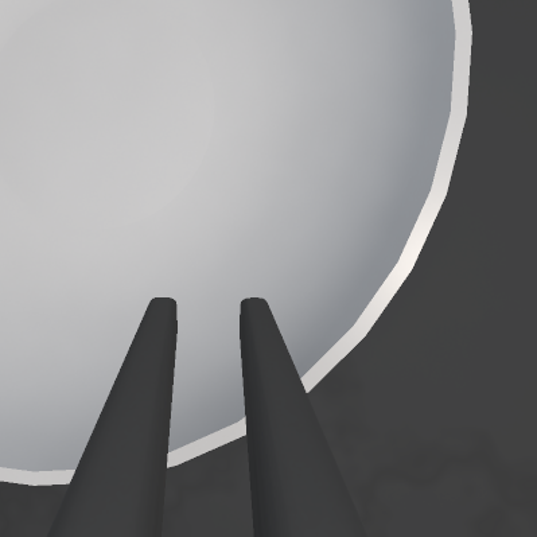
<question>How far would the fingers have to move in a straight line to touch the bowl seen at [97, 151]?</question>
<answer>~7.3 cm</answer>
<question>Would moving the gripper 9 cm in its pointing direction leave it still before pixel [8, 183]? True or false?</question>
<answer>false</answer>
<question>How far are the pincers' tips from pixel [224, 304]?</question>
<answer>~3.3 cm</answer>
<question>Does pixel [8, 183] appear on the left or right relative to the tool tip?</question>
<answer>left</answer>
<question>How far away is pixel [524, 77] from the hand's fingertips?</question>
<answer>~11.5 cm</answer>
